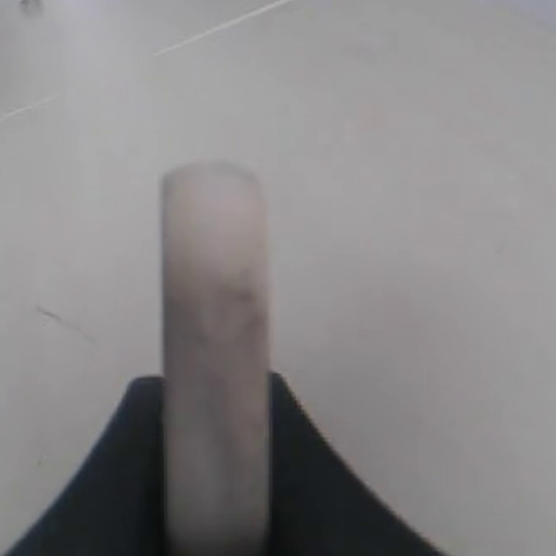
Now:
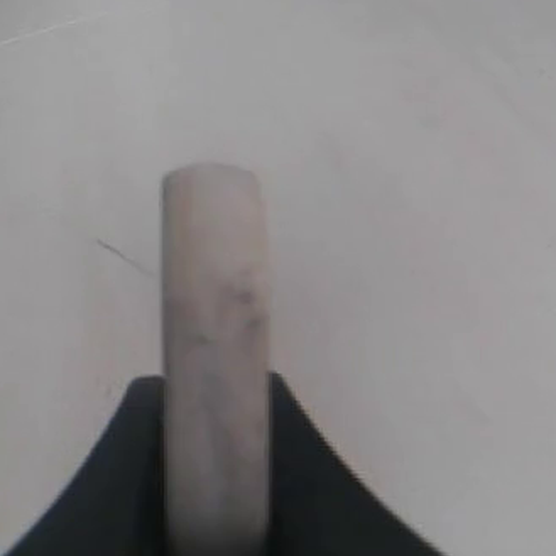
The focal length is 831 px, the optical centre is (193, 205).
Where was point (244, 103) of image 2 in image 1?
[194, 162]
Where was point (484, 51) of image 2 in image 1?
[429, 82]
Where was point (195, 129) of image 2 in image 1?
[145, 193]
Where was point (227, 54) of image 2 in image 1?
[177, 119]
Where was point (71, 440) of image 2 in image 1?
[8, 527]
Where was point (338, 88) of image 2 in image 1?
[287, 135]
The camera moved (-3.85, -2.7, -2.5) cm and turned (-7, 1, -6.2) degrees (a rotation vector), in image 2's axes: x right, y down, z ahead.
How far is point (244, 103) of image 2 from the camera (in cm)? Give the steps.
Match in image 1: (194, 162)
Lens distortion: small
Corrected for the turn = (194, 162) rotated by (7, -1, 6.2) degrees = (190, 59)
Shift in x = 190 − 244 = -54 px
Pixels from centre = 190 − 193 = -3 px
Depth = (focal length × move right − pixels from centre × move ahead) ÷ shift = (831 × (-3.85) − (-3) × (-2.5)) ÷ (-54) = (-3199.35 − 7.5) ÷ (-54) = -3206.85 ÷ (-54) = 59.4 cm
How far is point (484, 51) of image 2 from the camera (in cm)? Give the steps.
Match in image 1: (429, 82)
Lens distortion: small
Corrected for the turn = (429, 82) rotated by (7, -1, 6.2) degrees = (437, 3)
Shift in y = 3 − 51 = -48 px
Pixels from centre = 3 − 205 = -202 px
Depth = (focal length × move down − pixels from centre × move ahead) ÷ shift = (831 × (-2.7) − (-202) × (-2.5)) ÷ (-48) = (-2243.7 − 505) ÷ (-48) = -2748.7 ÷ (-48) = 57.3 cm
